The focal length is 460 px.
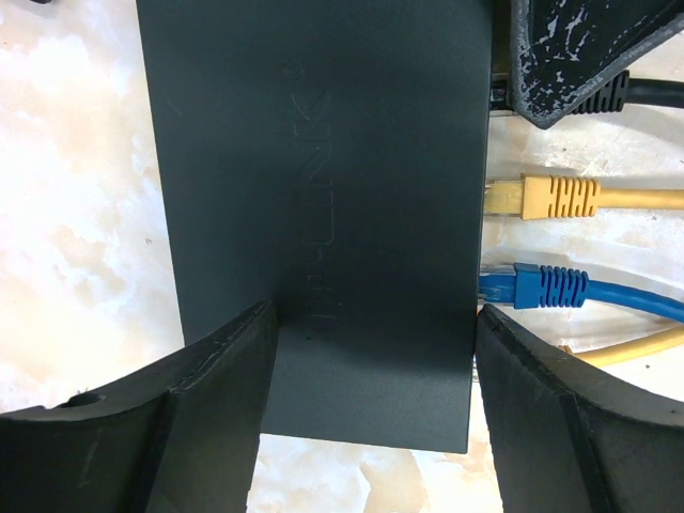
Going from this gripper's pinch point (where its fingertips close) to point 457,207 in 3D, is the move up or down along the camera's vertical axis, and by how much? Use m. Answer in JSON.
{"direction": "up", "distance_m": 0.033}

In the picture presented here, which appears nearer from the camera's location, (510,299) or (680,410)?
(680,410)

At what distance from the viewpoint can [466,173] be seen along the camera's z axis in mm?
127

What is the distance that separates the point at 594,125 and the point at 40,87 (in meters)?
0.20

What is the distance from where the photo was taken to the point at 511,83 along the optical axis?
118mm

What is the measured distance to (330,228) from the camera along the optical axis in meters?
0.14

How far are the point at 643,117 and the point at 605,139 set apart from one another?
1.2 centimetres

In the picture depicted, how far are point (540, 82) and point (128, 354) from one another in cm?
19.0

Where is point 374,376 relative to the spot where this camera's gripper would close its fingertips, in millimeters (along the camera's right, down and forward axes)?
(1, 20, 3)

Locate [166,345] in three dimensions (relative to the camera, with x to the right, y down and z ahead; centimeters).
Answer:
(-7.4, 3.8, 19.9)

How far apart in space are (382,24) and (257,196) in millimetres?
60

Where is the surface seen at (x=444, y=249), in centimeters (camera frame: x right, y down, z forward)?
(3.0, -0.2, 13.5)

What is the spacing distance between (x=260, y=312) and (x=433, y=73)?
0.270ft

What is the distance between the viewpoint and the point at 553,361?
0.302 ft

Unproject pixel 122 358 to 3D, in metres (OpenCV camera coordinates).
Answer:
(-0.095, 0.044, 0.206)

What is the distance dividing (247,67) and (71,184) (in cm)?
9.9

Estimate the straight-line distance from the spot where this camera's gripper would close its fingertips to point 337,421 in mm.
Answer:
41

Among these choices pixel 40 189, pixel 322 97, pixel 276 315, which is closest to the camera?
pixel 322 97

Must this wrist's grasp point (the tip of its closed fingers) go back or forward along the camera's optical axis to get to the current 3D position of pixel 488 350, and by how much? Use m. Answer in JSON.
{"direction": "back", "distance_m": 0.024}

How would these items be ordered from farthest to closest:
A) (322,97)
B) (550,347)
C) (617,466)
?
(322,97), (550,347), (617,466)

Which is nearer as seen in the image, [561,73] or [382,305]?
[561,73]

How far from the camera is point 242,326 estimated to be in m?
0.12

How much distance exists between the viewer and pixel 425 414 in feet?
0.50

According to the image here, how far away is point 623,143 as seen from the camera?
13.8cm

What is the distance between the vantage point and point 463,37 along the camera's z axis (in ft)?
0.38

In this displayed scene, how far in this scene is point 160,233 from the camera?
7.22 inches
